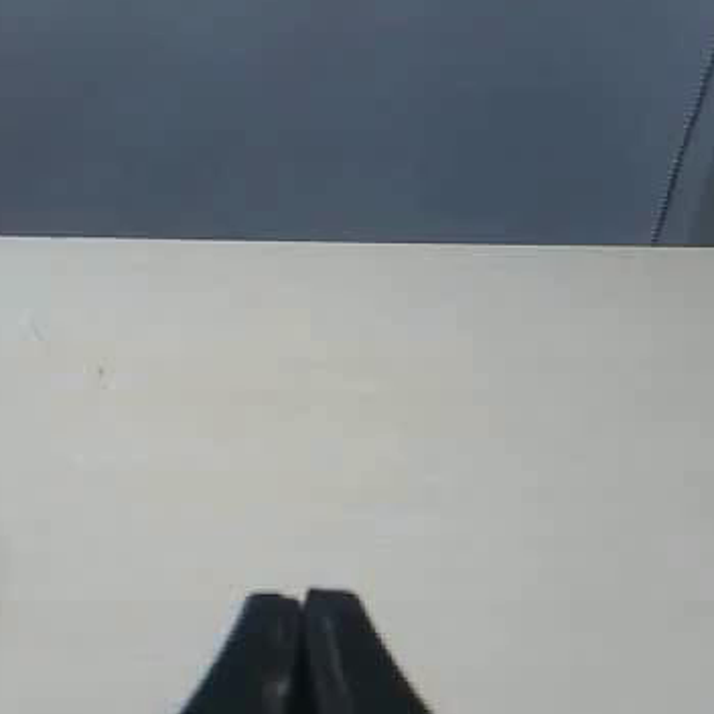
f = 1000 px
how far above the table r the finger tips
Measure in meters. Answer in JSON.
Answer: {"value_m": 0.185}
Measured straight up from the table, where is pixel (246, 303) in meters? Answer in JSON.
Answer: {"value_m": 0.000}
